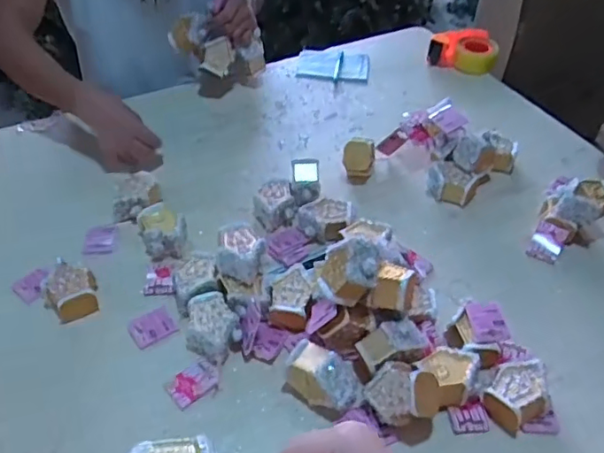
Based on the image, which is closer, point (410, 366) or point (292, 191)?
point (410, 366)

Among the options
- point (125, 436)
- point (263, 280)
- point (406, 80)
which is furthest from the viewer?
point (406, 80)

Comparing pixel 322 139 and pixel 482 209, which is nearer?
pixel 482 209

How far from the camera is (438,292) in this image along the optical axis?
84.1 cm

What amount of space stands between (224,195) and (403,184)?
31.6 cm

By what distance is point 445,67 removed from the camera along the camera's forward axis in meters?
1.30

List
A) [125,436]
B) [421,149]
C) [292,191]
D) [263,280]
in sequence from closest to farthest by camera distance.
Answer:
[125,436]
[263,280]
[292,191]
[421,149]

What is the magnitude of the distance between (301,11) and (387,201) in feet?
6.02

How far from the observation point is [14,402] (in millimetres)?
714

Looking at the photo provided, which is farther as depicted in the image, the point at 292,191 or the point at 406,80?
the point at 406,80

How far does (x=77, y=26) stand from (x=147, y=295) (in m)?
0.66

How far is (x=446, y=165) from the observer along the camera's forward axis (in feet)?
3.25

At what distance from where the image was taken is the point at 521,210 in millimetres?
960

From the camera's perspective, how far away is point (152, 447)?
1.323 ft

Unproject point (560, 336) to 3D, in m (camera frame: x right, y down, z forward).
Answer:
(0.355, 0.152, 0.787)

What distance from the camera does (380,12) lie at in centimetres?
272.2

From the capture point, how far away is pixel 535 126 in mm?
1118

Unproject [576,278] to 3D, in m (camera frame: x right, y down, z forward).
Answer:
(0.411, 0.078, 0.859)

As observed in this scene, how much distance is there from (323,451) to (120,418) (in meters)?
0.44

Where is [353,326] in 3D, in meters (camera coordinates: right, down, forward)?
(0.066, 0.129, 0.733)

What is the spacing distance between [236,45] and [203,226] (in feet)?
1.42

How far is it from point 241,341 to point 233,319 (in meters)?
0.03

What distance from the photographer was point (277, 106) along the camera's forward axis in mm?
1187
